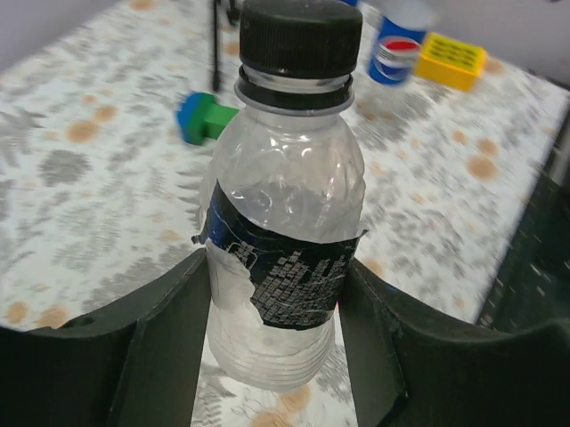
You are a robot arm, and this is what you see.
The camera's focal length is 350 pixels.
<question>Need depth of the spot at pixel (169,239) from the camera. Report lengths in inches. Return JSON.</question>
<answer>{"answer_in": 15.5}</answer>
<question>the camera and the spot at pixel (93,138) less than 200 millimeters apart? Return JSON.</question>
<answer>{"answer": false}</answer>
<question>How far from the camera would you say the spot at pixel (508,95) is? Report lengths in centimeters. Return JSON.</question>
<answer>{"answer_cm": 53.1}</answer>
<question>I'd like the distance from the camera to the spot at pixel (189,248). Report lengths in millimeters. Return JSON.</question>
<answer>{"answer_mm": 389}</answer>
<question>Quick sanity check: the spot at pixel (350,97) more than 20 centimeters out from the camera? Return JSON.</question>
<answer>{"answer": false}</answer>
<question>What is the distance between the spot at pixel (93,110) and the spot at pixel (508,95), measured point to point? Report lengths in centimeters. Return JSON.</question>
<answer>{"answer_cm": 61.4}</answer>
